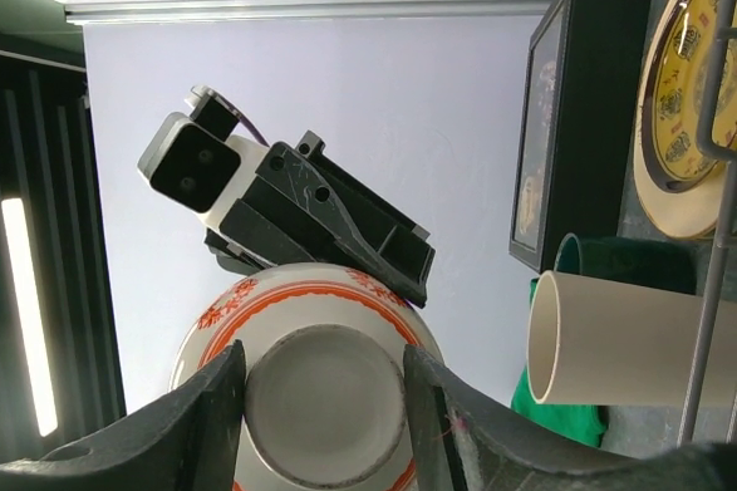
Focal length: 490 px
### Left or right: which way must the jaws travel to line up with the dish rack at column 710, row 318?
right

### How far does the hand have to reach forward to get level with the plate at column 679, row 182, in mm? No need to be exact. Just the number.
200

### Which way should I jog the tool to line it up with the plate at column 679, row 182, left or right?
right

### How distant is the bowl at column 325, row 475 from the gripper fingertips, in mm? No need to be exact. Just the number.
35

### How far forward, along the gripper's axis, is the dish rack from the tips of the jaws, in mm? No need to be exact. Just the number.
46

